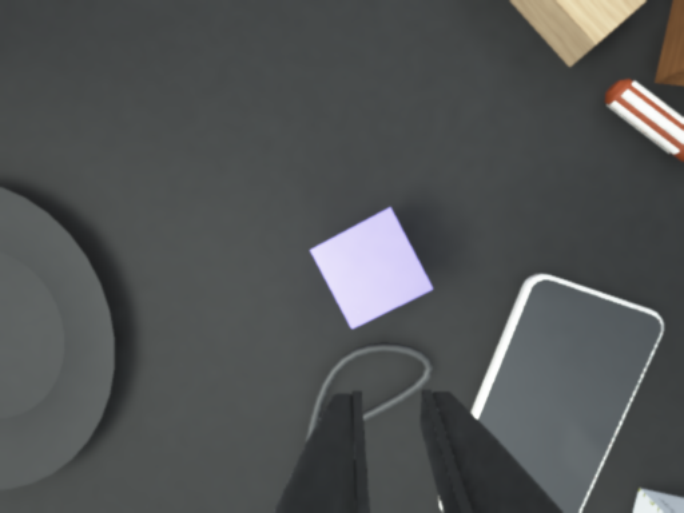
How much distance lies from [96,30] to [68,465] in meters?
0.290

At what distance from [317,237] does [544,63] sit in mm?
159

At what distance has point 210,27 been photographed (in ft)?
0.697

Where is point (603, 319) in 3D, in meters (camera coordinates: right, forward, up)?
(0.143, 0.193, -0.035)

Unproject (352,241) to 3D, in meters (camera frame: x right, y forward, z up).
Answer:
(0.005, 0.169, 0.007)

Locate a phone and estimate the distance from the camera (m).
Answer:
[565,382], 0.197 m

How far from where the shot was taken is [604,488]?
20.7cm

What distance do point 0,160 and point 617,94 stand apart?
37.2cm

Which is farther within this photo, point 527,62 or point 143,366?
point 143,366

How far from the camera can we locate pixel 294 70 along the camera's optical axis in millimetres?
209

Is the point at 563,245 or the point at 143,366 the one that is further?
the point at 143,366

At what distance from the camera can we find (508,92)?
0.197 meters

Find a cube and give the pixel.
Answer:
(372, 269)

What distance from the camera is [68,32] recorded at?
8.75 inches

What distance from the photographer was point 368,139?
20.7 cm

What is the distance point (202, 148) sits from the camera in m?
0.219

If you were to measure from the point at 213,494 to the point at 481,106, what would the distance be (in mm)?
296

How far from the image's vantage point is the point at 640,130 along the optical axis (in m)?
0.189
